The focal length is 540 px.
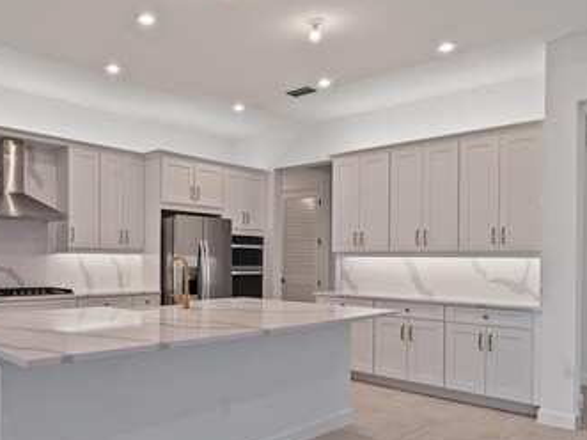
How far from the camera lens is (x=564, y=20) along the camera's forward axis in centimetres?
418

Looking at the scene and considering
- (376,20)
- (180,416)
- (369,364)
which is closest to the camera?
(180,416)

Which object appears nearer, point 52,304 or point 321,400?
point 321,400

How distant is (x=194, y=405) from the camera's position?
303cm

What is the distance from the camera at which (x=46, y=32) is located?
12.4 ft

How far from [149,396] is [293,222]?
5551 mm

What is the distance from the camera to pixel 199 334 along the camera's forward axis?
8.51 feet

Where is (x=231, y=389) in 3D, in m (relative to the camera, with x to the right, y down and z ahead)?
(-0.39, 1.03, 3.28)

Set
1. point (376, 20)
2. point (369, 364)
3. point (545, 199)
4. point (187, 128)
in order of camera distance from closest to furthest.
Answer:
1. point (376, 20)
2. point (545, 199)
3. point (369, 364)
4. point (187, 128)

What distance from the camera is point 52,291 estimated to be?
5071 mm

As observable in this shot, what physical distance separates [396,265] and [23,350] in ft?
15.6

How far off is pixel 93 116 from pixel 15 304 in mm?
2474

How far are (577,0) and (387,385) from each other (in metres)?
3.67

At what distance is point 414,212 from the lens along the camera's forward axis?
5.78 m

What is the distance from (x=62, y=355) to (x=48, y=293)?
3.39 m

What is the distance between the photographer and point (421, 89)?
231 inches

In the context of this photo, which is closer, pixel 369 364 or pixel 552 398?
pixel 552 398

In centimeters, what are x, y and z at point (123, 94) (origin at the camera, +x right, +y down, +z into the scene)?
(-186, -136, 567)

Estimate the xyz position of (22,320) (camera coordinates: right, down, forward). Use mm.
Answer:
(-1490, 553, 2777)

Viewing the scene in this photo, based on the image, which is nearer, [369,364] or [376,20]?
[376,20]

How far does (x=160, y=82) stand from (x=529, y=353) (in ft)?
13.1

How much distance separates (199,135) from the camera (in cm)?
741

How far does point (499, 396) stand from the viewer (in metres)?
4.97
